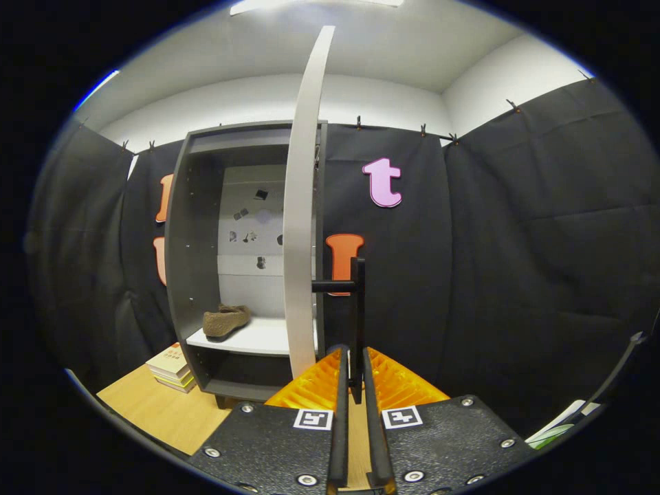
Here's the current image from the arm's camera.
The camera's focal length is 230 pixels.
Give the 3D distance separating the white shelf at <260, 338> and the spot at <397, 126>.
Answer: 1.395 m.
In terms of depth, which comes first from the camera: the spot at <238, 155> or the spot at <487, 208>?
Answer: The spot at <238, 155>.
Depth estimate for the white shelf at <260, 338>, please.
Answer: 0.519 m.
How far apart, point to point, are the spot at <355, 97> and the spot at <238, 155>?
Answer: 1.090 m.
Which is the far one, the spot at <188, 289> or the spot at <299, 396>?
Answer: The spot at <188, 289>.
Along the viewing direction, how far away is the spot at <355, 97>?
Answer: 1.162 m.
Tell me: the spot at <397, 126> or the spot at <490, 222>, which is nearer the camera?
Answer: The spot at <490, 222>.
